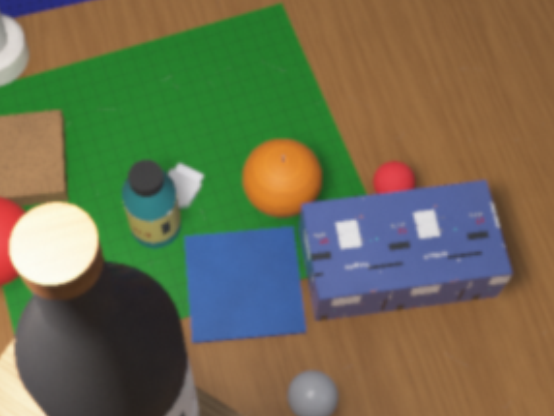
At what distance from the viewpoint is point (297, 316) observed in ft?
2.982

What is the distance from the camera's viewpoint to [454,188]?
35.53 inches

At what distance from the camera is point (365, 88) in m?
1.018

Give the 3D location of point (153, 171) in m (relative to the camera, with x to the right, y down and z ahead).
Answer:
(-0.105, -0.031, 0.852)

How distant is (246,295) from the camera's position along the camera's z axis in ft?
3.005

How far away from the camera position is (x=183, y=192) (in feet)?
3.126

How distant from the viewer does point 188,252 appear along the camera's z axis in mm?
932

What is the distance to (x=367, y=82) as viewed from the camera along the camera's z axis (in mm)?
1021

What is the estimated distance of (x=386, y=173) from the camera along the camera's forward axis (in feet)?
3.074

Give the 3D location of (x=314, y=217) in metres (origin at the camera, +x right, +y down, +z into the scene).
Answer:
(0.033, 0.008, 0.887)

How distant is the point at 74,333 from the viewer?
38.8 cm
